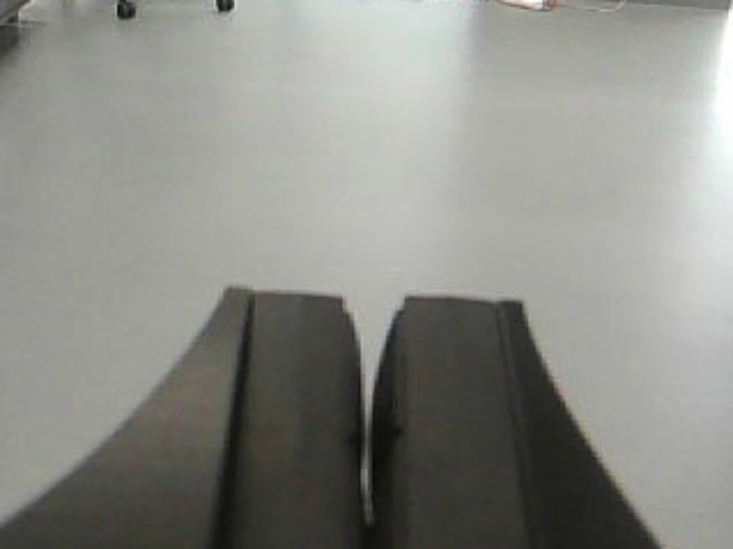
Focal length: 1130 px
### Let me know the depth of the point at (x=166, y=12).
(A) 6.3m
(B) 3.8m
B

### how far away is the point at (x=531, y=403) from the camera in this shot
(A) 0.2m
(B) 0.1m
B

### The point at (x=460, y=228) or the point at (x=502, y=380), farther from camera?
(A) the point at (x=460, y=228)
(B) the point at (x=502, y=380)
A

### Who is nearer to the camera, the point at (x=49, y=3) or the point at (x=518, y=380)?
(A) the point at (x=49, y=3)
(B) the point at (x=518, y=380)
B

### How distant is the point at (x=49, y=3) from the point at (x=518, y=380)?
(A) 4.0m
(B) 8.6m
A

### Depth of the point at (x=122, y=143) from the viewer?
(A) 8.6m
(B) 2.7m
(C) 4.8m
B

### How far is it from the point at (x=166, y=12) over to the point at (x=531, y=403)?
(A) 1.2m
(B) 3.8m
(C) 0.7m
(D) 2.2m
B

